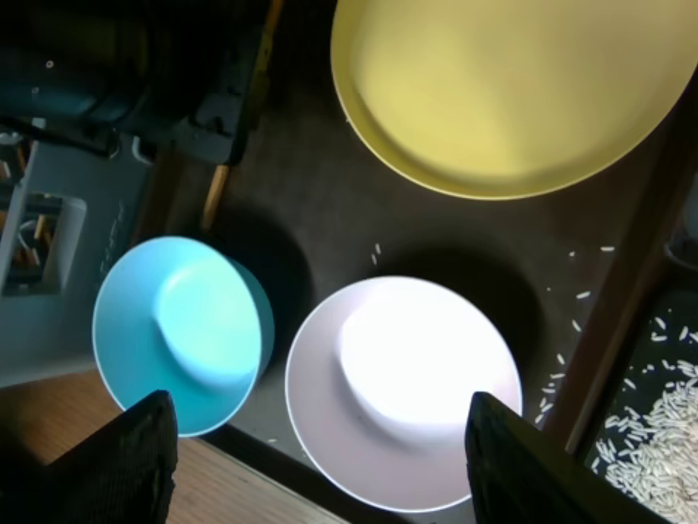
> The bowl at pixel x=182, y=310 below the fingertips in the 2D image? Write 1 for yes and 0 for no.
0.
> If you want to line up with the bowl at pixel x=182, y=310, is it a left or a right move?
Measured against the claw, the bowl at pixel x=182, y=310 lies left.
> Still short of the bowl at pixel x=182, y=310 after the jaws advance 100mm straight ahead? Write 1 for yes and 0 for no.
1
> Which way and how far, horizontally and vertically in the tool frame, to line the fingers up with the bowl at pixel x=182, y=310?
Aligning the claw with the bowl at pixel x=182, y=310 in gripper coordinates takes 95mm left and 98mm down.
